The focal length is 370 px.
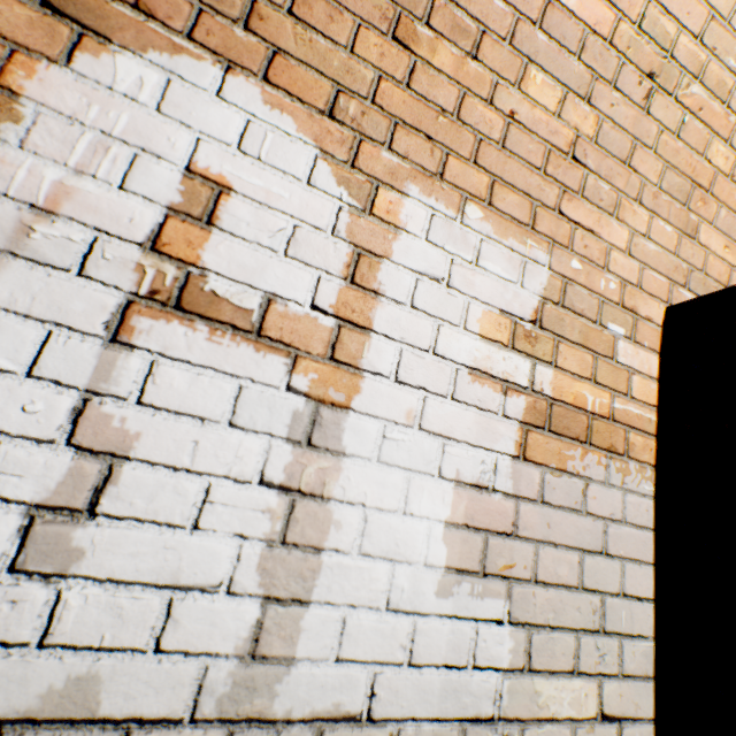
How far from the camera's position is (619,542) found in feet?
3.34

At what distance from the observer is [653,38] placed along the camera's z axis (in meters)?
1.17

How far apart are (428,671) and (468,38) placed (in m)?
1.55

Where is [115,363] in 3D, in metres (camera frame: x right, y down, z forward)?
(-0.44, -0.01, 0.64)

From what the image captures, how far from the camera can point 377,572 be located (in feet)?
2.45

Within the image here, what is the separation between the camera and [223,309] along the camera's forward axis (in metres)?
0.72

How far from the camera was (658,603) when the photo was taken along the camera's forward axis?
1.02m

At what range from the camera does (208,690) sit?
606 mm

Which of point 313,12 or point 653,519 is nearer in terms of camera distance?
point 313,12

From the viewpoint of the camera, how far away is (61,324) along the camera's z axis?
0.62 meters

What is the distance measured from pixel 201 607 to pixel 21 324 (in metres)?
0.55

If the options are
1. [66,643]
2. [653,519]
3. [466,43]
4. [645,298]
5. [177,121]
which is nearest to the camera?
[66,643]

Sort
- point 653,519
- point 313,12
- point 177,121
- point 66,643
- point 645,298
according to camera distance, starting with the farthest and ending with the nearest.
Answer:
point 645,298, point 653,519, point 313,12, point 177,121, point 66,643

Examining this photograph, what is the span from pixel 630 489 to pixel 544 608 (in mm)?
451

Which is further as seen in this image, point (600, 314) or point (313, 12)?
point (600, 314)

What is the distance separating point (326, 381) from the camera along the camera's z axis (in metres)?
0.78

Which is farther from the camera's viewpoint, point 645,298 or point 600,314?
point 645,298

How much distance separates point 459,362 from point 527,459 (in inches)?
12.2

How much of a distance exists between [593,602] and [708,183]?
1.48 m

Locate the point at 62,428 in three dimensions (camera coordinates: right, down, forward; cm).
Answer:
(-49, 10, 60)

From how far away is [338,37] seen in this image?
886 millimetres

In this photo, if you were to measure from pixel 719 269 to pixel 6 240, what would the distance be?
6.77 feet

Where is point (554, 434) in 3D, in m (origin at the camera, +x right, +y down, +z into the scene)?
(0.51, 0.18, 1.00)
